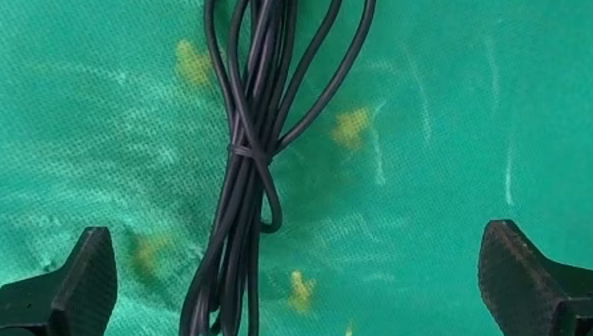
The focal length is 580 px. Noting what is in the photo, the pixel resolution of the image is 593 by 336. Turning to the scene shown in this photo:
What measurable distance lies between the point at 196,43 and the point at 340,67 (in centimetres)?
4.7

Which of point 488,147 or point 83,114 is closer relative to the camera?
point 83,114

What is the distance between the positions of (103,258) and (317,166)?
0.266 ft

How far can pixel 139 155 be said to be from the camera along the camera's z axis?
0.165 m

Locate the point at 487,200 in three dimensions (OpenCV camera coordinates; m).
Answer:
(0.071, 0.013, 0.222)

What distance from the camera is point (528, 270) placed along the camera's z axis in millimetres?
128

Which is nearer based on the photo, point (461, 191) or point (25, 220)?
point (25, 220)

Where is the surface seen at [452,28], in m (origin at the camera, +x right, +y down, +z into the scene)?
(0.053, -0.047, 0.205)

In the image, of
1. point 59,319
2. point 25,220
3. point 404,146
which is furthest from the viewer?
point 404,146

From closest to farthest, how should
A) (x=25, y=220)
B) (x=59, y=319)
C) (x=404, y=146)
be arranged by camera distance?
(x=59, y=319), (x=25, y=220), (x=404, y=146)

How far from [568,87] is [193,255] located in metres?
0.156

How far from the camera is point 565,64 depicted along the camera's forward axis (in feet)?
0.747

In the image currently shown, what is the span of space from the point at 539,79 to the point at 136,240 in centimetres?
15.7

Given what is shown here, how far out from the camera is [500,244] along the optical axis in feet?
0.470

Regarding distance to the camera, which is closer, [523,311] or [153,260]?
[523,311]

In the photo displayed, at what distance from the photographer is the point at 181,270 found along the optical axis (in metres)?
0.175

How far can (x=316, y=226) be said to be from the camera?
19.4cm

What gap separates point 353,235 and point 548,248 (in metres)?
0.090

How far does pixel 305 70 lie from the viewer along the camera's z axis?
0.183 m

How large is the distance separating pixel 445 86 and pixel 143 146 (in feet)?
0.350

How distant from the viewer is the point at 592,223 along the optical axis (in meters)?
0.245

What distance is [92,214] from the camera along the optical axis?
162 mm

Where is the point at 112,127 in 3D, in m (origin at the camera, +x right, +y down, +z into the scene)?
(-0.052, -0.011, 0.161)
